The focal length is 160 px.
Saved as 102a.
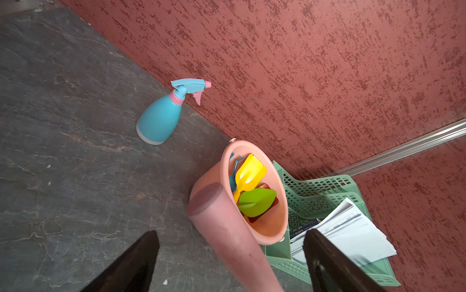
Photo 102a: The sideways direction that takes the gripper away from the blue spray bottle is right.
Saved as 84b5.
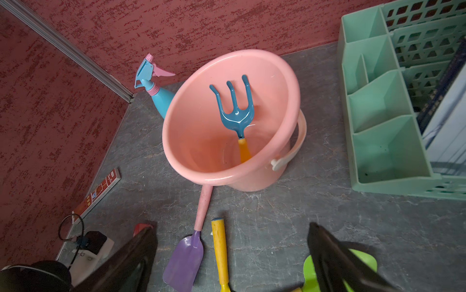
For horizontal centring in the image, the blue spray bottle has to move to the right.
